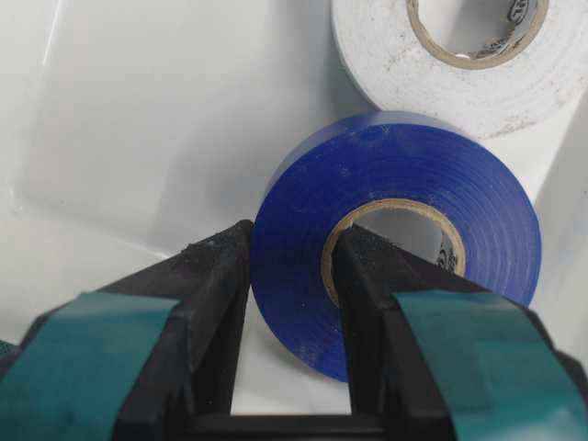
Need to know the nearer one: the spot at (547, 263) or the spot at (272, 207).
The spot at (272, 207)
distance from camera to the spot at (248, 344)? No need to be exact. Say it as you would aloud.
One hundred eighty-seven millimetres
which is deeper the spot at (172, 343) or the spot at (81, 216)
The spot at (81, 216)
